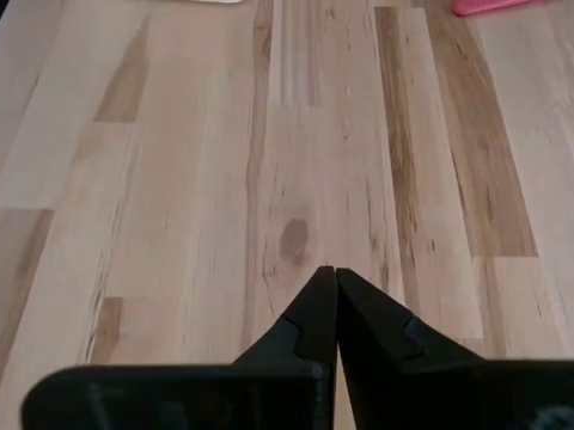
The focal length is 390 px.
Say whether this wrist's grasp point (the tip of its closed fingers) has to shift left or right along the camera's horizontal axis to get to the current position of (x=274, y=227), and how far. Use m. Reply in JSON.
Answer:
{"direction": "left", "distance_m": 0.023}

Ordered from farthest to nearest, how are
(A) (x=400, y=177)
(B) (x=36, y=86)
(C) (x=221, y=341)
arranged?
(B) (x=36, y=86) > (A) (x=400, y=177) > (C) (x=221, y=341)

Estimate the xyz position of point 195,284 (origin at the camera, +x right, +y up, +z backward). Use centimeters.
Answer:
(-5.4, -4.1, -23.2)

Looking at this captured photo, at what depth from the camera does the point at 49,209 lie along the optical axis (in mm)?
254

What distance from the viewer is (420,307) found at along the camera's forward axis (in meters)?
0.224

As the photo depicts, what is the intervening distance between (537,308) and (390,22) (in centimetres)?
25.1

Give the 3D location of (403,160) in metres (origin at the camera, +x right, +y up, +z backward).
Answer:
(0.082, 0.038, -0.267)

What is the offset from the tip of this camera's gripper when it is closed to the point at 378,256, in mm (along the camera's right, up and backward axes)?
(42, -7, -129)

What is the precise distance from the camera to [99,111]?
28.8 cm

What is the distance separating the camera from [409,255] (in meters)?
0.237

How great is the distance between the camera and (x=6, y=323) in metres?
0.224

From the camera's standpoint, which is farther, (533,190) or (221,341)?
(533,190)

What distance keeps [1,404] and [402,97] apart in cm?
31.4

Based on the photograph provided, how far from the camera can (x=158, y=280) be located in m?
0.233

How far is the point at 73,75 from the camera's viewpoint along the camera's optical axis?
0.992 feet

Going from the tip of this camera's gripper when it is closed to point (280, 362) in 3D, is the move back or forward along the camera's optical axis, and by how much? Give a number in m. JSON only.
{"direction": "back", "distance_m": 0.051}

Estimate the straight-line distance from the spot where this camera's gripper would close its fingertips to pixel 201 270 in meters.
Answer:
0.144

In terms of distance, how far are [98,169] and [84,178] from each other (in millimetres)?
11

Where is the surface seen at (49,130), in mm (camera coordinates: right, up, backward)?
(-169, 60, -281)

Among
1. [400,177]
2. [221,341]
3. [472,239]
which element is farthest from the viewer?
[400,177]

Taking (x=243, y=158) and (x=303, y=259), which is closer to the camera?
(x=303, y=259)

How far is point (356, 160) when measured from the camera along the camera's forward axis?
267 millimetres

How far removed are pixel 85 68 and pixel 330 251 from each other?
239 mm

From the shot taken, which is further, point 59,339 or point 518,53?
point 518,53

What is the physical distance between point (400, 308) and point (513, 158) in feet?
0.794

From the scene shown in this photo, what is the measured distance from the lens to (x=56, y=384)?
35 millimetres

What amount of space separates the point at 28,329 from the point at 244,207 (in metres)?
0.141
